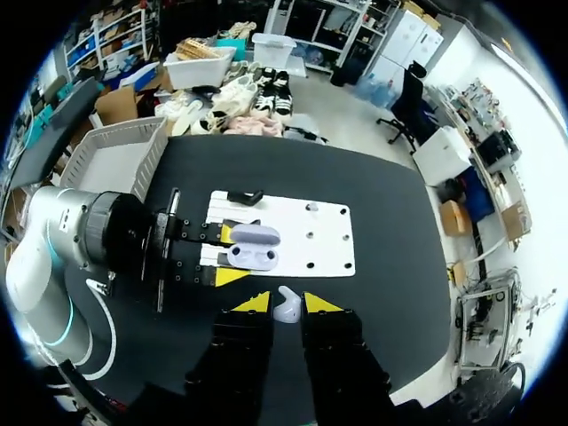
[request] For this photo, is pixel column 324, row 198 or pixel column 185, row 77 closer to the camera?
Options: pixel column 185, row 77 | pixel column 324, row 198
[reply] pixel column 324, row 198
[request] For this photo, is pixel column 192, row 92 or pixel column 268, row 76 closer to the camera?
Options: pixel column 268, row 76 | pixel column 192, row 92
[reply] pixel column 192, row 92
[request] For this photo, is pixel column 442, row 153 or pixel column 295, row 81 closer to the camera?
Options: pixel column 442, row 153 | pixel column 295, row 81
[reply] pixel column 442, row 153
[request] i need the depth for pixel column 401, row 252
Options: 124 millimetres | 747 millimetres | 226 millimetres | 411 millimetres
[reply] 411 millimetres
[request] dist pixel column 442, row 153 to pixel column 401, row 252?
Options: 1889 millimetres | 1112 millimetres | 5447 millimetres | 3207 millimetres
[reply] 1889 millimetres
[request] Between pixel column 268, row 76 and pixel column 192, row 92, what's the distance?
Options: 478 millimetres | 2836 millimetres | 1567 millimetres | 865 millimetres
[reply] 478 millimetres
